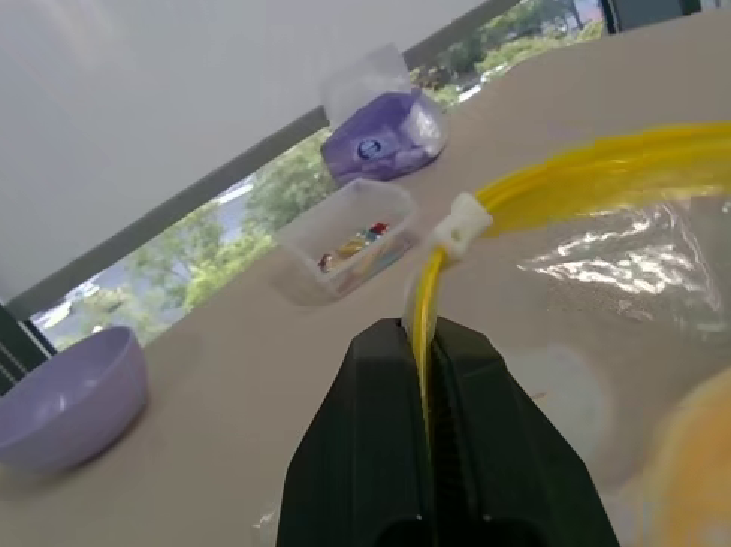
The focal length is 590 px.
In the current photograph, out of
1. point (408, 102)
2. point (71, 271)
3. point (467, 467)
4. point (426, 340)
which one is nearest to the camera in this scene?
point (467, 467)

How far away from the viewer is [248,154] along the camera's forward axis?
815 millimetres

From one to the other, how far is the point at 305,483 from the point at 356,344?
0.02 m

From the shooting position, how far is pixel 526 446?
66 mm

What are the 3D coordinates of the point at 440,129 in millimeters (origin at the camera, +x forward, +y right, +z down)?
(568, 71, -137)

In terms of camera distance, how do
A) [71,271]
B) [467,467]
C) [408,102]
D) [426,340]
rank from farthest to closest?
1. [71,271]
2. [408,102]
3. [426,340]
4. [467,467]

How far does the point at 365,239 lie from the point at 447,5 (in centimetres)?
62.2

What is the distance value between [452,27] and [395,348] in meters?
0.96

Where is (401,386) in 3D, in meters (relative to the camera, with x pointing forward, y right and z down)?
(0.074, 0.004, 0.014)

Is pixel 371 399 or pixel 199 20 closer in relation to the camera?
pixel 371 399

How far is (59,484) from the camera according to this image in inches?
15.01

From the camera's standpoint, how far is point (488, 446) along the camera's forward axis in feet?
0.21

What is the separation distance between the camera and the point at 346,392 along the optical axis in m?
0.07

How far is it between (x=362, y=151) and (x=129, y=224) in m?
0.37

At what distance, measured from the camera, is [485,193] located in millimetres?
105

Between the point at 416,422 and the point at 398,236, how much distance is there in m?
0.39

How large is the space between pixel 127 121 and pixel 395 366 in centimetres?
74.4

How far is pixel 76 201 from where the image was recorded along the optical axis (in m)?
0.72

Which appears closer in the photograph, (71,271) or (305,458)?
(305,458)

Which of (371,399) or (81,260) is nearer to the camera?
(371,399)

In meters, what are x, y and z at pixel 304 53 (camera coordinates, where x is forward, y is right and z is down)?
(0.822, -0.085, -0.304)

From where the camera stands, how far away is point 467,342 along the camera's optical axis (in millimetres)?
83

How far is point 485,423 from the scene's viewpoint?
0.222 ft
